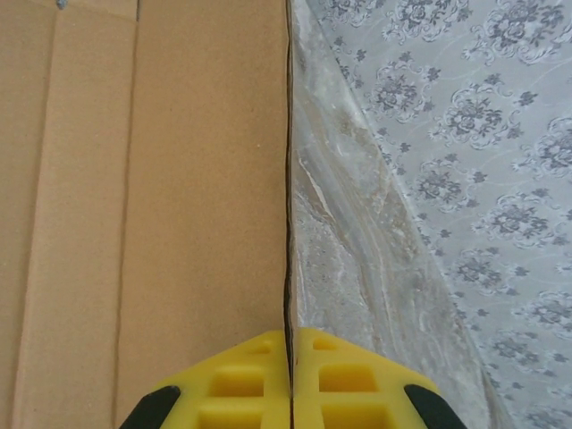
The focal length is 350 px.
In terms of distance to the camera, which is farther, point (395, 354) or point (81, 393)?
point (395, 354)

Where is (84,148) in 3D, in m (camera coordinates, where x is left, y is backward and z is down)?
(0.132, -0.225, -0.043)

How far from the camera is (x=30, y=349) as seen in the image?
0.19m

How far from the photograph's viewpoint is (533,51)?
11.17 inches

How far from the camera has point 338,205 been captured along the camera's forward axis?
0.35 metres

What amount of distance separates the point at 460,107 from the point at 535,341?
288 millimetres

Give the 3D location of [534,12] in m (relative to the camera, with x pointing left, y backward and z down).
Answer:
(-0.195, -0.272, -0.159)

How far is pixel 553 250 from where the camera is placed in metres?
0.34

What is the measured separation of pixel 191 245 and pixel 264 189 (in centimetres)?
5.6

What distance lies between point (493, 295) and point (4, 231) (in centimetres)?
47.1

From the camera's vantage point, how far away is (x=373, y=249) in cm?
36.9

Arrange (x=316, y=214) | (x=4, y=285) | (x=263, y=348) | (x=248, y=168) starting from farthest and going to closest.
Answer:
1. (x=316, y=214)
2. (x=4, y=285)
3. (x=248, y=168)
4. (x=263, y=348)

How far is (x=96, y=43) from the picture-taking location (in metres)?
0.24

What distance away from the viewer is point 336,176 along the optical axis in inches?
14.09

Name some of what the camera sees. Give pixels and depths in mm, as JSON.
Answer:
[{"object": "paper box", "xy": [179, 197], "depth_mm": 184}]

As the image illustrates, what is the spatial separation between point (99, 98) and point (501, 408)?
57.5 centimetres

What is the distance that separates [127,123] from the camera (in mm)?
237

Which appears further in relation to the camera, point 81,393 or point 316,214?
point 316,214
